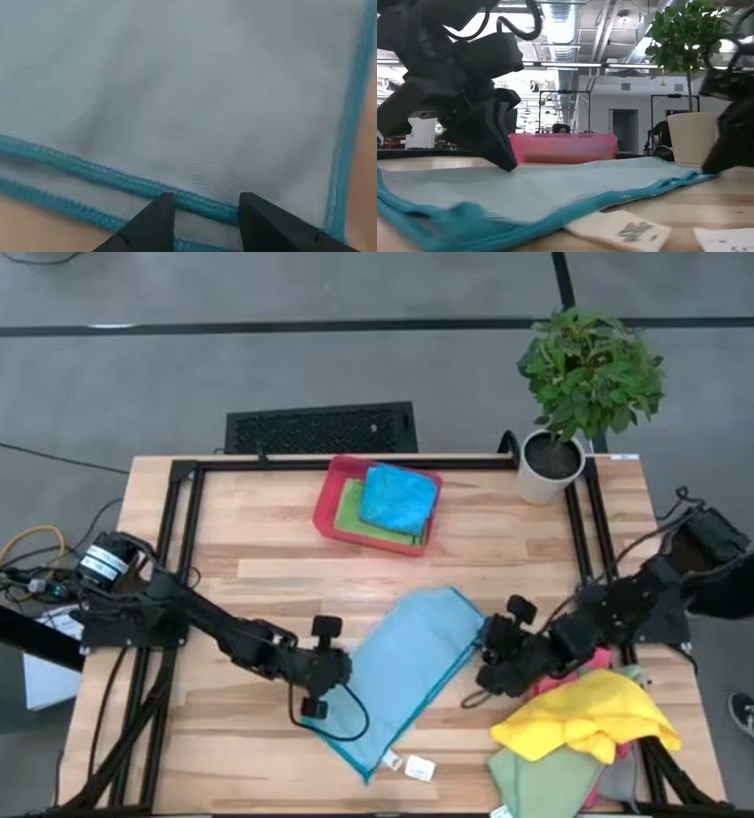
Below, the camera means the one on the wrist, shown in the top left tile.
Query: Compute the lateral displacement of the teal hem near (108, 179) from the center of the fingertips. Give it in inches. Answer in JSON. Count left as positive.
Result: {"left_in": 1.4}
